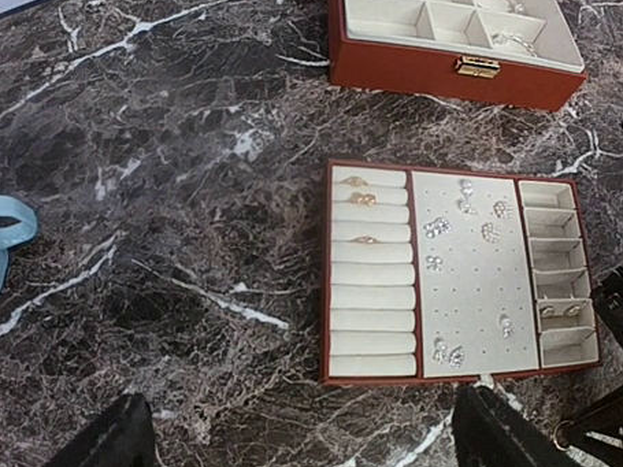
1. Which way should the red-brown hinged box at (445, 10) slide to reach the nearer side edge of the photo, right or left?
right
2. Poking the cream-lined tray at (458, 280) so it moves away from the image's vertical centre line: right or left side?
left
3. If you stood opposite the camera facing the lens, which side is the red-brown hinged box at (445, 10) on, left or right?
left
